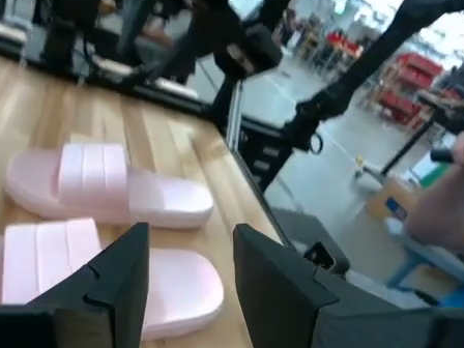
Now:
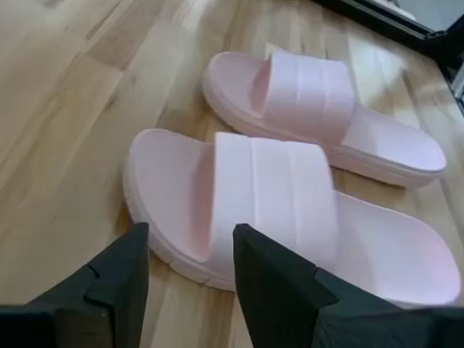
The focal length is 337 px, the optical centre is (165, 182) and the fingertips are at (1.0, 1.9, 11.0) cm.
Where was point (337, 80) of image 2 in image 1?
[114, 160]
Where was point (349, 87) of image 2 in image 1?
[124, 164]
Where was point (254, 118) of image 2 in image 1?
[53, 203]
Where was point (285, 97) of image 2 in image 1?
[73, 182]
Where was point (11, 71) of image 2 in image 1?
out of view
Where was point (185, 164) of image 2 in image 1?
out of view
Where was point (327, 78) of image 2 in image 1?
[107, 160]
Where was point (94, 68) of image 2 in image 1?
out of view
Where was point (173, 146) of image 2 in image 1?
out of view
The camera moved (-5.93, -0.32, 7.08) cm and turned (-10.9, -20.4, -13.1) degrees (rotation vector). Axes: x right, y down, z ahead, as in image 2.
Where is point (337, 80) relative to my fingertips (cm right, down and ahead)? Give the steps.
Match in image 1: (114, 160)
Lens distortion: small
Corrected for the turn = (114, 160) rotated by (10.9, 20.4, 13.1) degrees = (249, 96)
Parallax in x = 249 - 337 = -88 px
Pixels from centre = 249 - 165 = 84 px
Depth = (focal length * move right - pixels from centre * move ahead) / parallax = (337 * (-5.93) - 84 * 7.08) / (-88) = (-1998.41 - 594.72) / (-88) = -2593.13 / (-88) = 29.5 cm
Right of the camera: about 15.2 cm
Down from the camera: about -9.0 cm
Offset = (right, down, depth) - fingertips = (15.2, -9.0, 29.5) - (1.0, 1.9, 11.0) = (14.2, -10.9, 18.5) cm
Would the fingertips close on that exact spot? no
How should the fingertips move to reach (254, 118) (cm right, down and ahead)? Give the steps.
Match in image 1: (53, 203)
Lens distortion: small
Corrected for the turn = (53, 203) rotated by (10.9, 20.4, 13.1) degrees = (181, 128)
Parallax in x = 181 - 254 = -73 px
Pixels from centre = 181 - 165 = 16 px
Depth = (focal length * move right - pixels from centre * move ahead) / parallax = (337 * (-5.93) - 16 * 7.08) / (-73) = (-1998.41 - 113.28) / (-73) = -2111.69 / (-73) = 28.9 cm
Right of the camera = (x - centre x) * depth / focal length = (254 - 165) * 28.9 / 337 = 7.6 cm
Down from the camera = (y - centre y) * depth / focal length = (118 - 182) * 28.9 / 337 = -5.5 cm
Offset = (right, down, depth) - fingertips = (7.6, -5.5, 28.9) - (1.0, 1.9, 11.0) = (6.6, -7.4, 17.9) cm
Would the fingertips close on that exact spot? no
